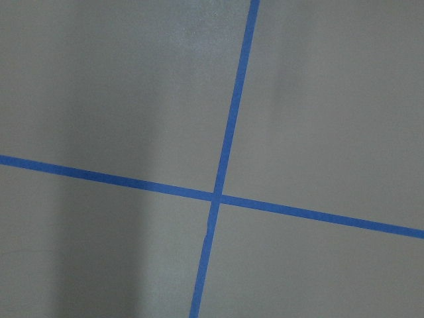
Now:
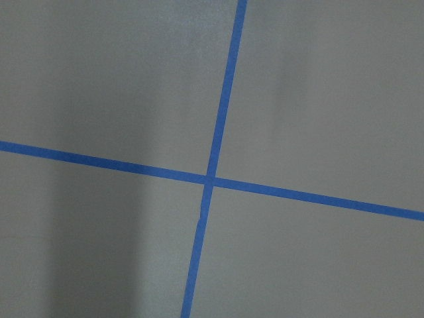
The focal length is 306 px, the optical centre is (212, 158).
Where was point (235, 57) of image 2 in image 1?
[242, 80]
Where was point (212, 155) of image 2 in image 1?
[219, 173]
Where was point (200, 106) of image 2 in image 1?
[208, 126]
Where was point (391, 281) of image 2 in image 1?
[389, 295]
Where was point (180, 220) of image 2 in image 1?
[187, 235]
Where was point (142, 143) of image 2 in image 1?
[152, 161]
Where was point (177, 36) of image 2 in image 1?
[187, 59]
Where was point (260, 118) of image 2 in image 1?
[265, 139]
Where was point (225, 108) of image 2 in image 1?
[232, 128]
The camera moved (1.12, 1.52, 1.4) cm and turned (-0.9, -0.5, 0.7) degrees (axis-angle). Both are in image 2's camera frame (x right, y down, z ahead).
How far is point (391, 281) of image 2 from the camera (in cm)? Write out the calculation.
Same point in image 1: (389, 295)
Lens distortion: small
Without the rotation = (389, 295) rotated by (0.9, 0.5, -0.7) degrees = (393, 288)
Parallax in y = 288 - 281 = 7 px, too small to triangulate
Estimated depth ≈ 35.6 cm
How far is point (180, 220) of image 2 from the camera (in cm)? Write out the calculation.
Same point in image 1: (187, 235)
Lens distortion: small
Without the rotation = (187, 235) rotated by (0.9, 0.5, -0.7) degrees = (191, 230)
Parallax in x = 191 - 180 = 11 px
Pixels from centre = 191 - 212 = -21 px
Depth = (focal length · move right - pixels from centre · move ahead) / parallax = (306 · 1.12 - (-21) · 1.4) / 11 = (342.72 - (-29.4)) / 11 = 372.12 / 11 = 33.8 cm
